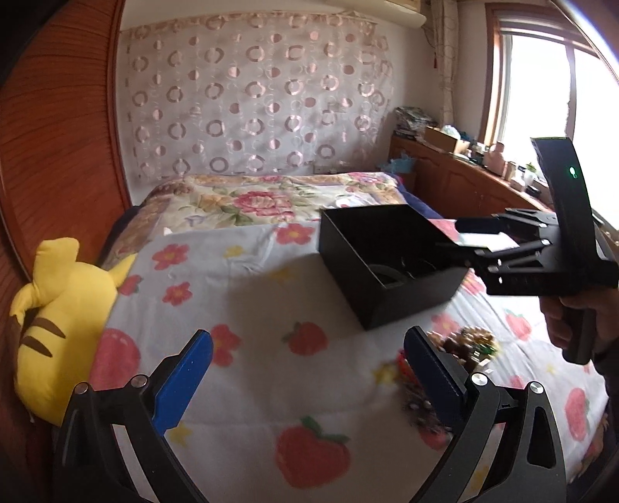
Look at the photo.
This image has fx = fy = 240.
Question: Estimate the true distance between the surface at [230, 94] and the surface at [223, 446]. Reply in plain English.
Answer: 203 centimeters

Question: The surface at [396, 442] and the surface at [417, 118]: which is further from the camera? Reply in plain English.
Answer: The surface at [417, 118] lies farther out.

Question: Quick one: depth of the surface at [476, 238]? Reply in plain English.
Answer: It's about 36 centimeters away.

